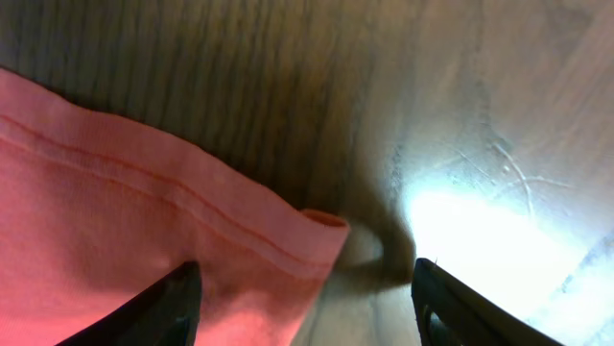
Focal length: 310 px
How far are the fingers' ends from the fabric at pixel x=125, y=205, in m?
about 0.059 m
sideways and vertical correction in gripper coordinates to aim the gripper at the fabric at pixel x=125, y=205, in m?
left: 0.054 m and up: 0.023 m
